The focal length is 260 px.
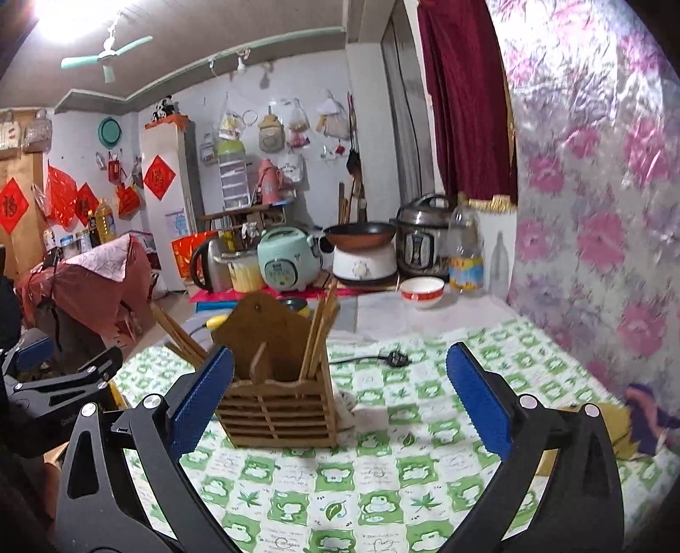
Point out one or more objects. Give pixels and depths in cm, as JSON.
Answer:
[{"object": "red-rimmed bowl", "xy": [421, 292], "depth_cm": 63.8}, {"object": "slatted wooden utensil holder", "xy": [276, 396], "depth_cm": 25.2}, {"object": "green-checked tablecloth", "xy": [383, 468], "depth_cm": 23.2}, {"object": "bottle", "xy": [466, 251], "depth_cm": 67.0}]

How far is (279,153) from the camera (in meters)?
2.199

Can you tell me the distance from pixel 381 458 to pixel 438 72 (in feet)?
3.987

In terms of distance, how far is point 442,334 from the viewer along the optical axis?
508 mm

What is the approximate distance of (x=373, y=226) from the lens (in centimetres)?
95.5

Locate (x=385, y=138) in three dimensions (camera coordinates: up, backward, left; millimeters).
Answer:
(1140, -2008, -388)

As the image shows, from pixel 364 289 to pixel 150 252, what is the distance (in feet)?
8.718

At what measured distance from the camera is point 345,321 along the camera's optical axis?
2.192 feet

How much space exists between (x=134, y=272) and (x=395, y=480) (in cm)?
203.6

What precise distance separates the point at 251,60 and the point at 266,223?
167.4 cm

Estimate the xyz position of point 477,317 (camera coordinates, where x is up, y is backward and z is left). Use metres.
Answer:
(-0.109, -0.560, -0.327)

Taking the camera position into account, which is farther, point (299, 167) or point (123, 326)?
point (299, 167)

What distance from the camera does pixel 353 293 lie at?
859 millimetres

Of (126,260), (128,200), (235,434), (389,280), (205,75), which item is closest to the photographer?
(235,434)

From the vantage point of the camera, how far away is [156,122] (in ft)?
5.718

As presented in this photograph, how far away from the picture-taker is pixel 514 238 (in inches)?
25.04

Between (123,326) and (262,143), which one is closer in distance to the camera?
(123,326)

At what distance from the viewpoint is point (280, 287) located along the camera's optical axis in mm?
882
